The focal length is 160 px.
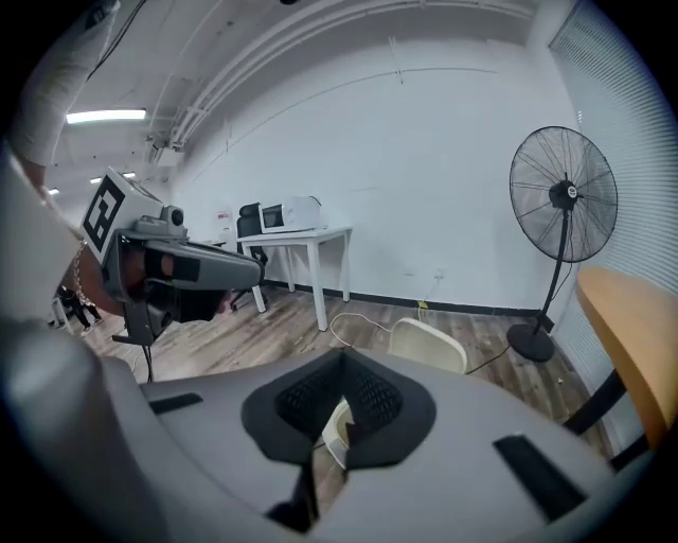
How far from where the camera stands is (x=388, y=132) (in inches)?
42.16

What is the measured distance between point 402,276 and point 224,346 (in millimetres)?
1692

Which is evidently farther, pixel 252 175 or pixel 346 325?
pixel 252 175

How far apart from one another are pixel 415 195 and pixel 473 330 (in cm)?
120.1

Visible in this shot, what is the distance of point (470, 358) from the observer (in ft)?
2.697

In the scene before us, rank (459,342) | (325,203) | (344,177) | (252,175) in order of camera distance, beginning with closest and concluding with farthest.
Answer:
(459,342) → (344,177) → (325,203) → (252,175)

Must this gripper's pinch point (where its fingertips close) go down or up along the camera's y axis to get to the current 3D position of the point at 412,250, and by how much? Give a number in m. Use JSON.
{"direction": "up", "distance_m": 0.222}

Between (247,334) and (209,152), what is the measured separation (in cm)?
338.1

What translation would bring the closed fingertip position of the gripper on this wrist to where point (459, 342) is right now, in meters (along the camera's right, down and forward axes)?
(0.894, 0.484, 0.876)

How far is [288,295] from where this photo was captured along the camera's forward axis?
6.403 feet

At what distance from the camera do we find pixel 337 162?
1343mm

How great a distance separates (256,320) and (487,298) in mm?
2187

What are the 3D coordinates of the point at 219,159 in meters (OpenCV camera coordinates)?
(-2.060, -1.890, 2.041)

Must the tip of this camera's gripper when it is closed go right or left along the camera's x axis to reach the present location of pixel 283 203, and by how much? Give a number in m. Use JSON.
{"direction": "left", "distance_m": 0.417}

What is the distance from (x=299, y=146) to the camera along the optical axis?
1434mm

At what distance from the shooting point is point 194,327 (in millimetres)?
1322

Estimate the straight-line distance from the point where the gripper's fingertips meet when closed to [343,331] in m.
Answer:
1.250

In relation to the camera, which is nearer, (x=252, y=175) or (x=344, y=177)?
(x=344, y=177)

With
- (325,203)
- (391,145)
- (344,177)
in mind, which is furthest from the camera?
(325,203)

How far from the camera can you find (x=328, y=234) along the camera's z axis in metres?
1.184

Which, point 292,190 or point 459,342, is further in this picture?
point 292,190

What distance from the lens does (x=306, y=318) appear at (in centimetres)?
147.0

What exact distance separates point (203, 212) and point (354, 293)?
3.534 metres

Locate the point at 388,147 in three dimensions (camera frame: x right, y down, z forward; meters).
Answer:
(0.398, -1.018, 1.122)

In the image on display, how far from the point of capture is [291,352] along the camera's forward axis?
42.19 inches

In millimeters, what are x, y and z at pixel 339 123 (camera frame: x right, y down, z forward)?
(-8, -1368, 1194)

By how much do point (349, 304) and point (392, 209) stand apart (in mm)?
1014
